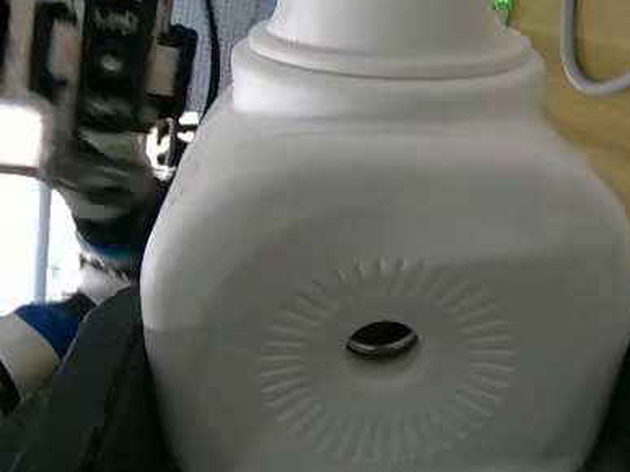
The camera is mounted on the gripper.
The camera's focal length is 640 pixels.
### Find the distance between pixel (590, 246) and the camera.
68 mm

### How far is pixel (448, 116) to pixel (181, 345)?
39 mm

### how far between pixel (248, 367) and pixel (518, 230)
34 mm

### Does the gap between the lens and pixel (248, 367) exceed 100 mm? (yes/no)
no

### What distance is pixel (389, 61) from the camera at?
66 mm

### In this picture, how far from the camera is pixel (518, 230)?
66 mm

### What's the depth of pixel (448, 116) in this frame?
67 mm

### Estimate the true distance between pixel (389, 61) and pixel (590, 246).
29 mm

